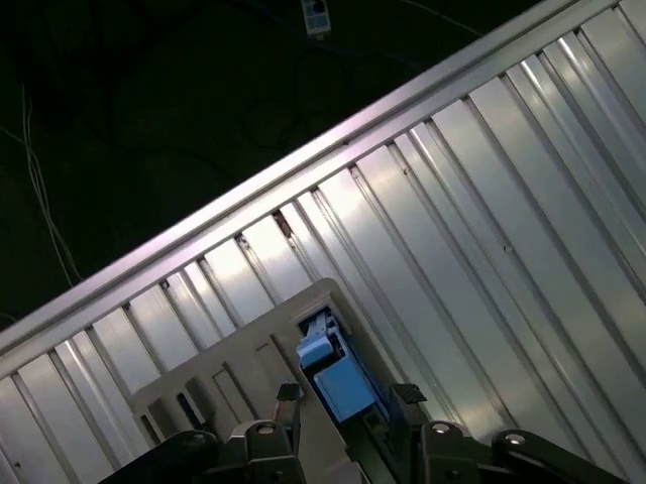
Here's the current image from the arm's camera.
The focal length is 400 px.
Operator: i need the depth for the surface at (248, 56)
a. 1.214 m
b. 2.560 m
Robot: a.
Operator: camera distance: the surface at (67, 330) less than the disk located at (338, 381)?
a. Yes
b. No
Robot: b.
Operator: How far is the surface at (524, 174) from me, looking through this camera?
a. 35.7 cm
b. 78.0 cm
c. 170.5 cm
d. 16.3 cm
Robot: a.
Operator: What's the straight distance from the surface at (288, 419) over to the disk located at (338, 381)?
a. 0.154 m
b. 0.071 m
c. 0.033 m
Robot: b.
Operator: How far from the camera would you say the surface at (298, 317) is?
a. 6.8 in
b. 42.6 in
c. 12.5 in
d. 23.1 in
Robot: c.
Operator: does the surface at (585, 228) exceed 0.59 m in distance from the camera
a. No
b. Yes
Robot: a.
